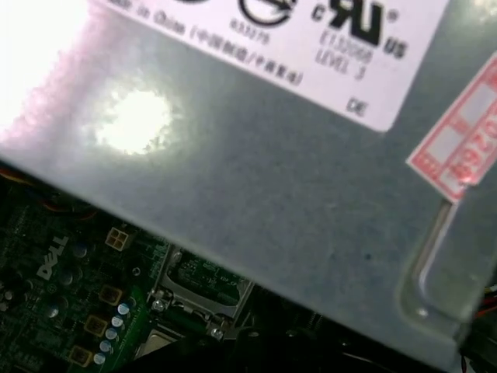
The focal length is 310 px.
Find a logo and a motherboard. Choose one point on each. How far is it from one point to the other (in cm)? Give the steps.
Logo: at (50, 259), depth ≈ 17.3 cm
Motherboard: at (99, 291), depth ≈ 17.2 cm
Difference in the image plane ≈ 3.3 cm
Depth difference = 17.3 - 17.2 = 0.1 cm
Distance = √(difference in the image plane² + depth difference²) = √(3.3² + 0.1²) = 3.3 cm
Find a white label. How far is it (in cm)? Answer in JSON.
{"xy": [347, 54], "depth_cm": 3.1}
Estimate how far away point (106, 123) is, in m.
0.031
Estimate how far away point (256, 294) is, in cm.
16.9
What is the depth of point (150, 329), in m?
0.169
